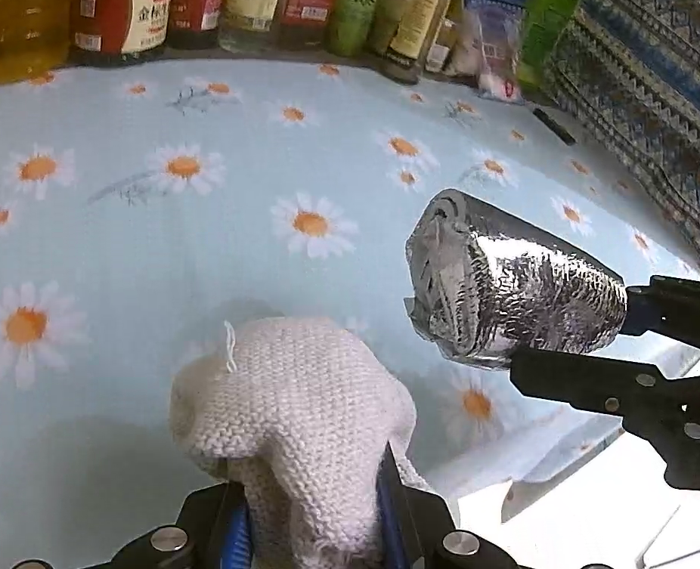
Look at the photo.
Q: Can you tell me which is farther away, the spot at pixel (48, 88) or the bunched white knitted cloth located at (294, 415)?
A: spot at pixel (48, 88)
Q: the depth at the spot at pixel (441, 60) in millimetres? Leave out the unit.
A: 584
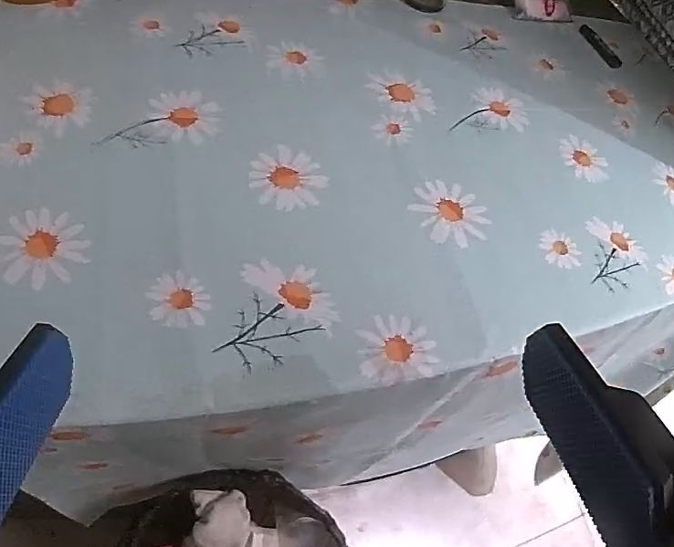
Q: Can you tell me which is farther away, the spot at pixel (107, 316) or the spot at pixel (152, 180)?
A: spot at pixel (152, 180)
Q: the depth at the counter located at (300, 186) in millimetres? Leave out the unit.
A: 415
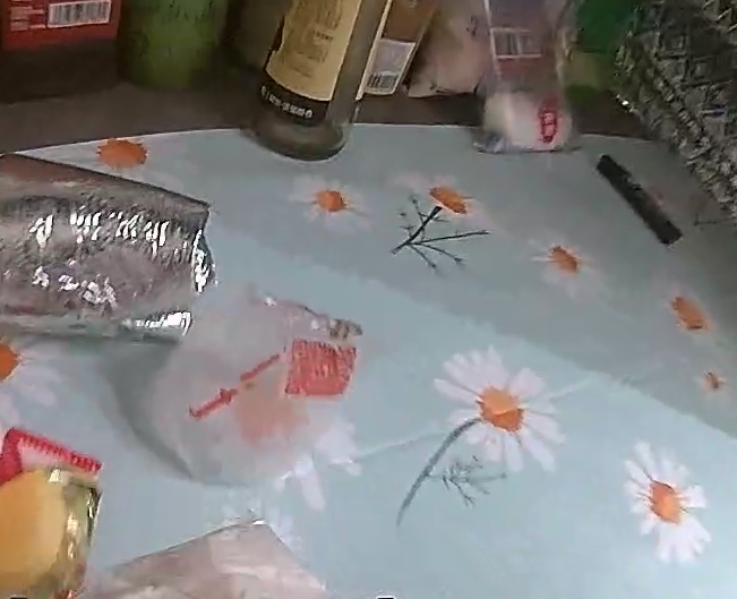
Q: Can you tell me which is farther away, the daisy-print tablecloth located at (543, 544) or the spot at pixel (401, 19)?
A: spot at pixel (401, 19)
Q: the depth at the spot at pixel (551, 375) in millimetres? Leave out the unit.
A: 324
